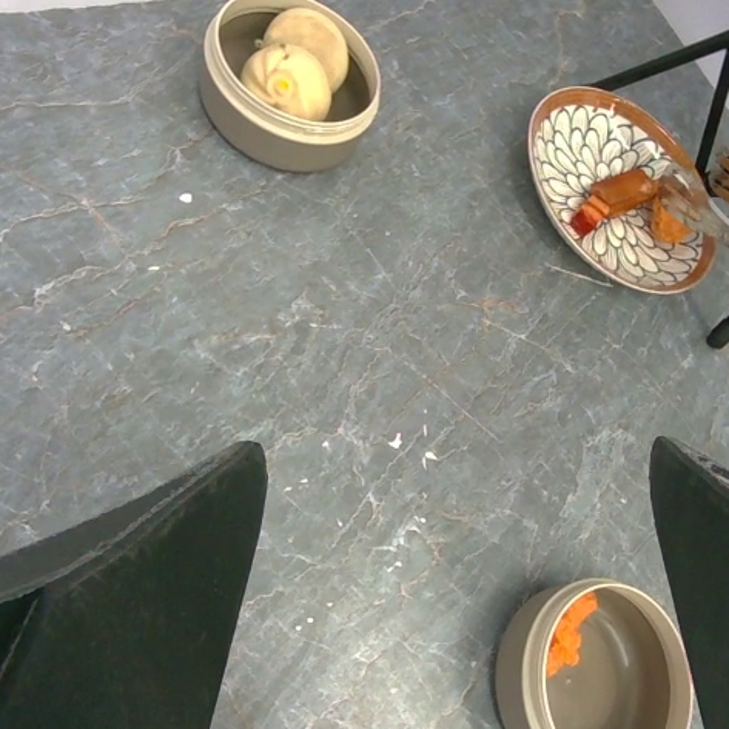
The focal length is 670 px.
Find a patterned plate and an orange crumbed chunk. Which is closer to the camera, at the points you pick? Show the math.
Patterned plate: at (595, 137), depth ≈ 61.5 cm
Orange crumbed chunk: at (564, 646), depth ≈ 39.2 cm
Depths: 39.2 < 61.5
Closer to the camera: orange crumbed chunk
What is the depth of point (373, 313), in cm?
45.3
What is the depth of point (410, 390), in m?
0.445
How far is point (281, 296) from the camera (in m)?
0.425
